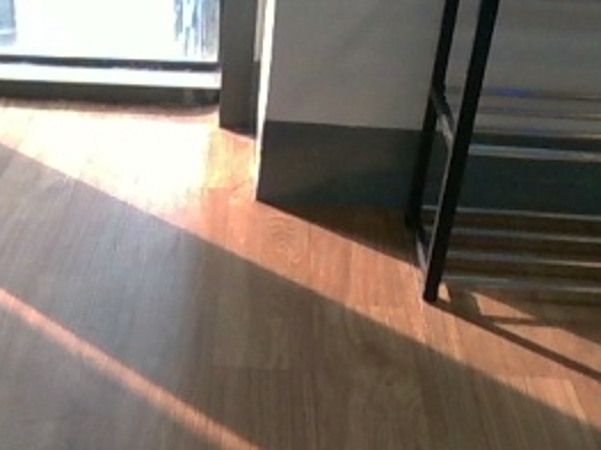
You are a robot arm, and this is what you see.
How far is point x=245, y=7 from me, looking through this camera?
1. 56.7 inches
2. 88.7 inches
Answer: 1. 56.7 inches
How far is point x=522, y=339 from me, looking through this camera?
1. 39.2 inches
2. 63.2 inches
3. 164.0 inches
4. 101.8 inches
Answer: 1. 39.2 inches
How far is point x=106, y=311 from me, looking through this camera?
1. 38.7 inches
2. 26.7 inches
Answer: 1. 38.7 inches
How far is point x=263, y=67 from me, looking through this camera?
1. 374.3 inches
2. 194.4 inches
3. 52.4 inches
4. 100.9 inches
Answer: 3. 52.4 inches
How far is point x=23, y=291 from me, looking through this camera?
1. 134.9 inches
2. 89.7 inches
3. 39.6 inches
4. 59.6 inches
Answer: 3. 39.6 inches
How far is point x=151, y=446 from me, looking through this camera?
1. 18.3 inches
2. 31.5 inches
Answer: 2. 31.5 inches
